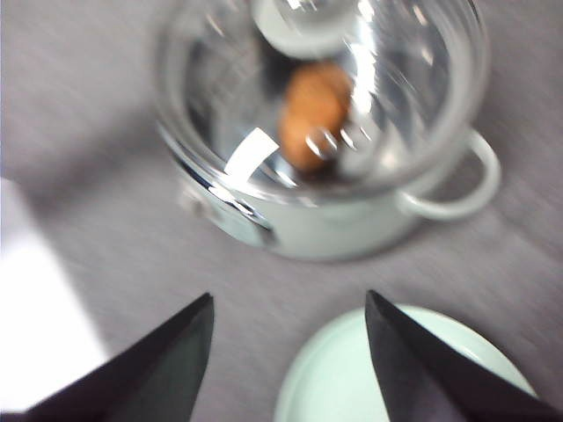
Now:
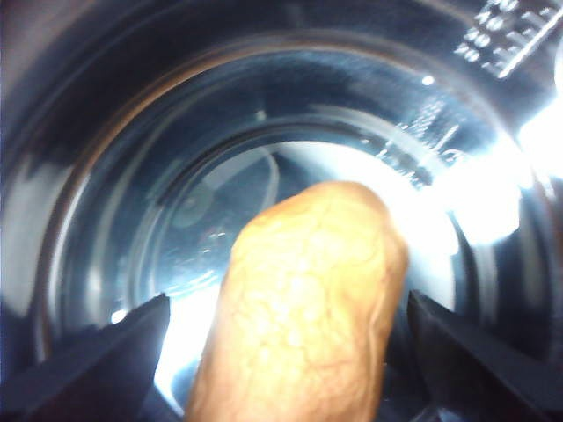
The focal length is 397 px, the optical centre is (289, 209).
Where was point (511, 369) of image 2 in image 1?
on the gripper
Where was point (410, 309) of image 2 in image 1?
on the gripper
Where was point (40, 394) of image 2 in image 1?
on the gripper
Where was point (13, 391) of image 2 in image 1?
on the gripper
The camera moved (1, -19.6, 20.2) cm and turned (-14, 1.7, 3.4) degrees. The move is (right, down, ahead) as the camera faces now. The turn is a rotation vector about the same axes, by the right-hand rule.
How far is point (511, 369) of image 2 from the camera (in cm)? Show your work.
In image 1: it moves with the camera, so can't triangulate
Estimated depth ≈ 8.1 cm
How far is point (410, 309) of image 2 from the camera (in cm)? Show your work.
In image 1: it moves with the camera, so can't triangulate
Estimated depth ≈ 12.3 cm
